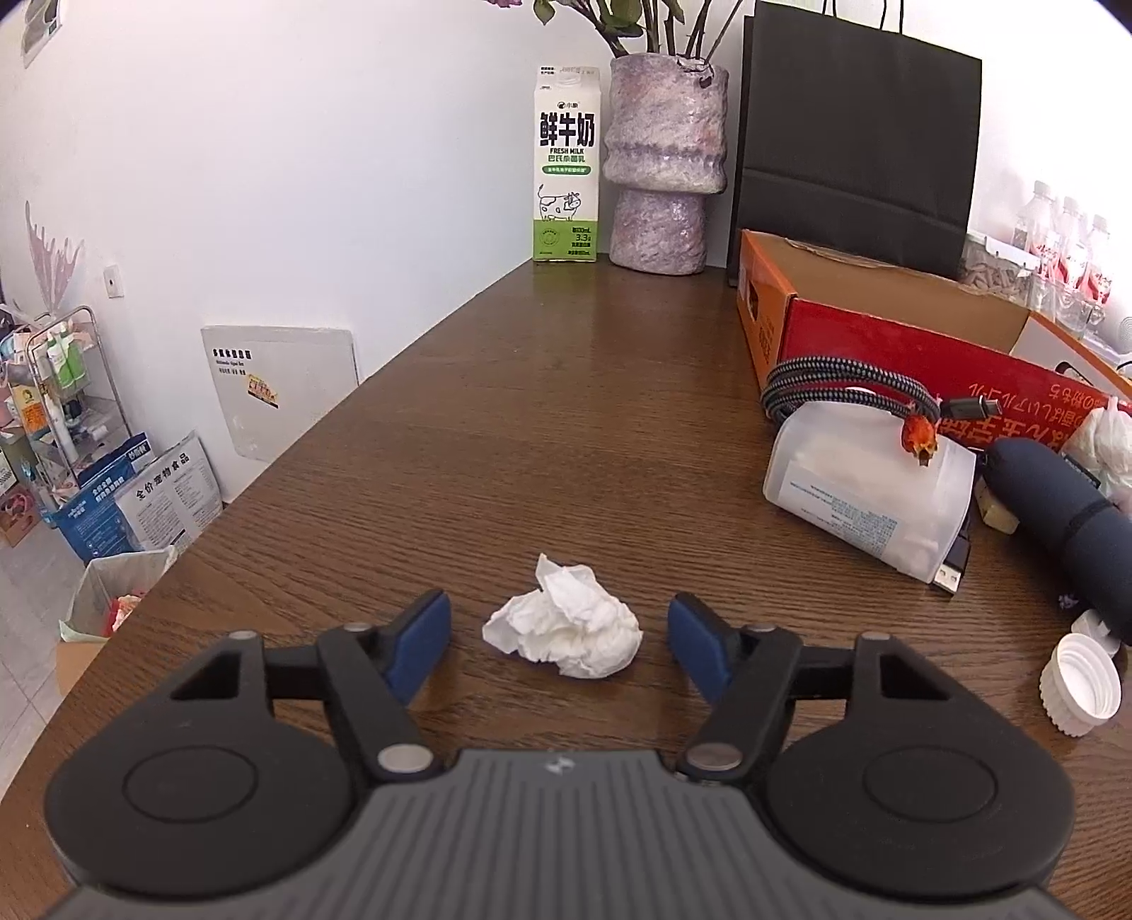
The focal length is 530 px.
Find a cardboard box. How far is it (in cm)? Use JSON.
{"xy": [882, 320], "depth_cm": 22.1}
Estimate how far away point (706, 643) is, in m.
0.11
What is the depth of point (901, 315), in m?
0.41
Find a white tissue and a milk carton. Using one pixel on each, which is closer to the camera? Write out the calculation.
White tissue: at (572, 624), depth ≈ 14.3 cm
Milk carton: at (567, 94), depth ≈ 44.8 cm
Compare the depths: 14.3 < 44.8
Closer to the camera: white tissue
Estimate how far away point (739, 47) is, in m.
0.43
